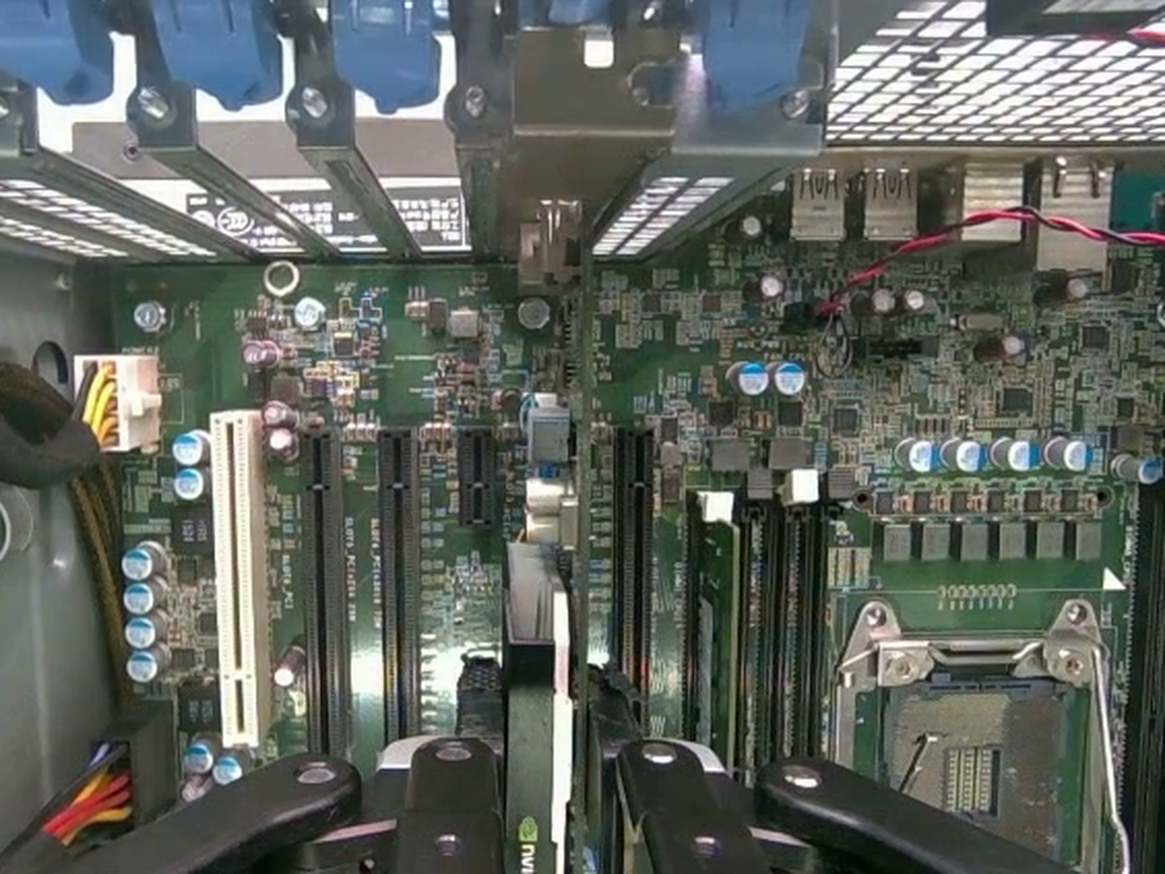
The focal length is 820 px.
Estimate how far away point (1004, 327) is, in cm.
21.4
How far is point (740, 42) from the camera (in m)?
0.090
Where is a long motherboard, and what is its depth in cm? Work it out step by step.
Pixel: (860, 521)
Edge pixels: (125, 507), (1135, 563)
Size in pixels = sqrt((1135 - 125)**2 + (563 - 507)**2) = 1012 px
Actual size ~ 27.3 cm
Depth = focal length * actual size / size in pixels = 820 * 27.3 / 1012 = 22.1 cm
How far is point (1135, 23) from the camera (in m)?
0.085
